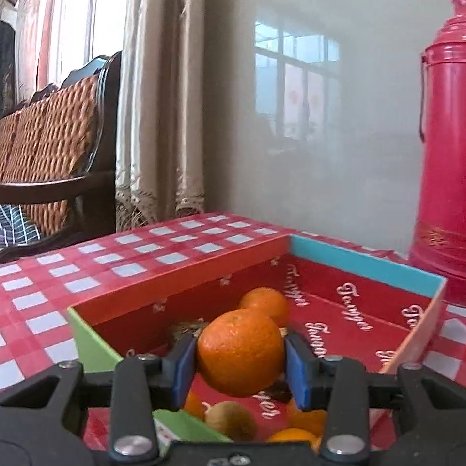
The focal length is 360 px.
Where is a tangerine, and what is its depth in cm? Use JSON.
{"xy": [267, 301], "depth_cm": 27.8}
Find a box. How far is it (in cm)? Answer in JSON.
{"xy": [356, 305], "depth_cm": 32.8}
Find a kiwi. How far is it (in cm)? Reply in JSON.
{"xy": [229, 419], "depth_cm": 16.7}
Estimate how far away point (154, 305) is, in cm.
25.8
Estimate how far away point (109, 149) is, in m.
0.815
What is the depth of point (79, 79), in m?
0.981
